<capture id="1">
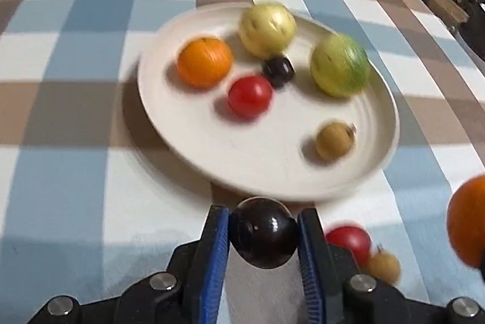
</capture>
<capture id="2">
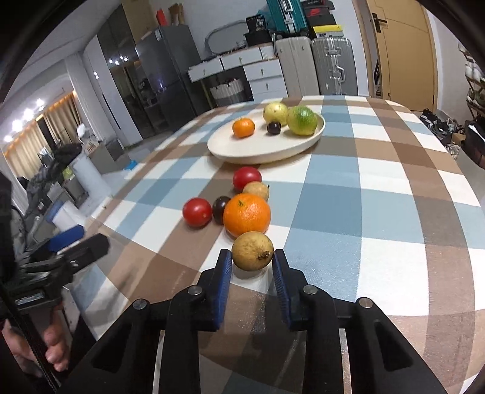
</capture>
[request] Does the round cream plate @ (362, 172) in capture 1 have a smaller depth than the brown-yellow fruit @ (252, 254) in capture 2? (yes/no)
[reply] No
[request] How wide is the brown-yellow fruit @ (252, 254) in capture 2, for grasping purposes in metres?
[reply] 0.028 m
